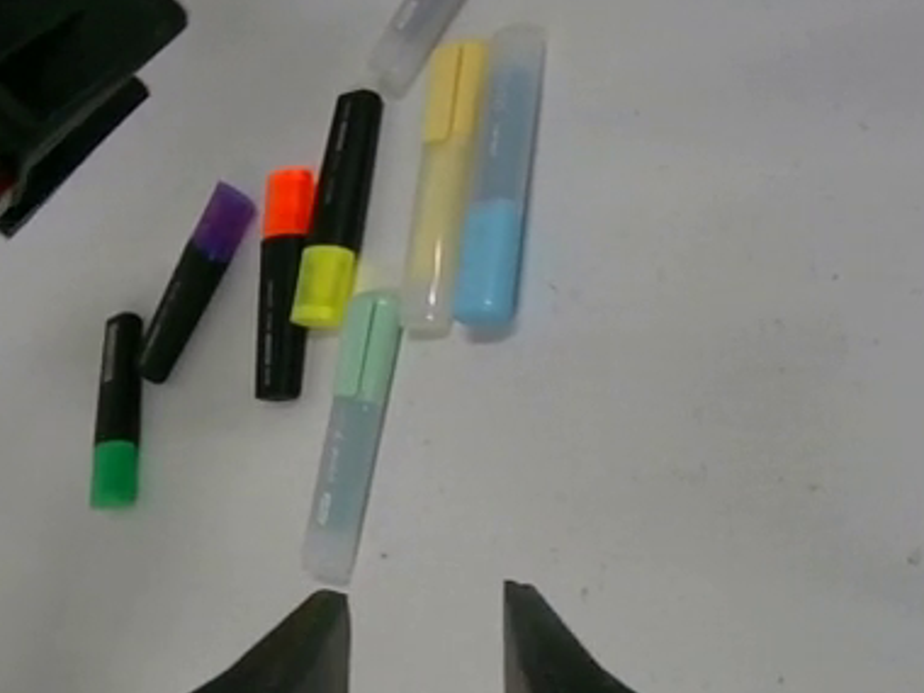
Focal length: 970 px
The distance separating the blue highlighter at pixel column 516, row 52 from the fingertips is 28.7 centimetres.
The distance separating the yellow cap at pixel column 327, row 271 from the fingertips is 28.5 centimetres.
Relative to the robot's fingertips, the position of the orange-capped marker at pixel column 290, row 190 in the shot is higher.
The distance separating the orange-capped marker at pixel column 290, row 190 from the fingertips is 32.6 centimetres.
